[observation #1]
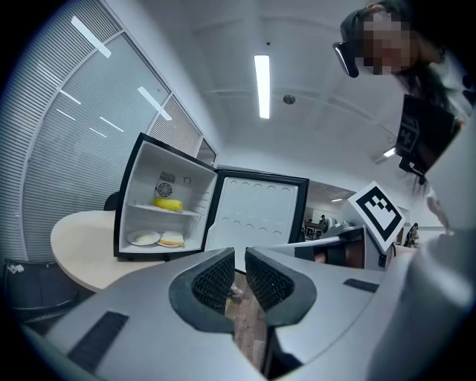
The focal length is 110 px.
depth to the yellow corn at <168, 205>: 439 millimetres.
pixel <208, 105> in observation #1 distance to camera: 1989 millimetres.
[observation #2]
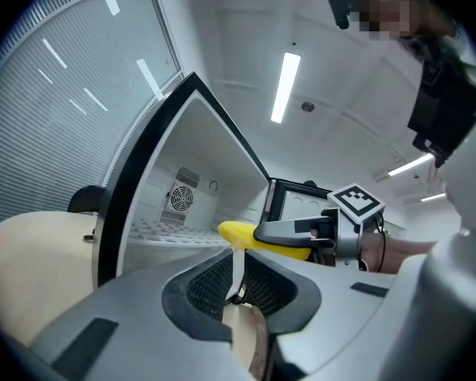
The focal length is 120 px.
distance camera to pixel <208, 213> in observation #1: 536 millimetres.
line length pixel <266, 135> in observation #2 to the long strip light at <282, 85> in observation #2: 1527 millimetres.
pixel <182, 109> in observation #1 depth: 1416 millimetres.
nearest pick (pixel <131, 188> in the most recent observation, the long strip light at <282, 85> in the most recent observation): Pixel <131, 188> in the most recent observation.
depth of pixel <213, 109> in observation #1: 2180 millimetres.
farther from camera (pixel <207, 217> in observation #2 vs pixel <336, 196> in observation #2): Pixel <207, 217> in observation #2.
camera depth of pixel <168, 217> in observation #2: 333 millimetres.
